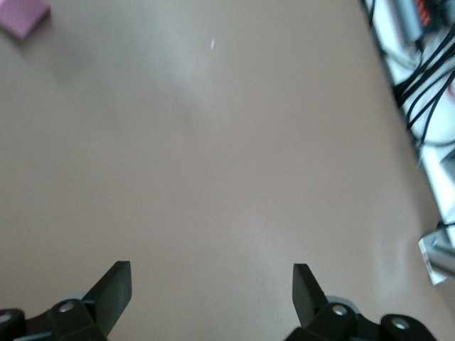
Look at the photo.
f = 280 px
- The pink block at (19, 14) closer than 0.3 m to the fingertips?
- No.
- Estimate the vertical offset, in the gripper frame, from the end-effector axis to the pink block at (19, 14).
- Up: 0.254 m.
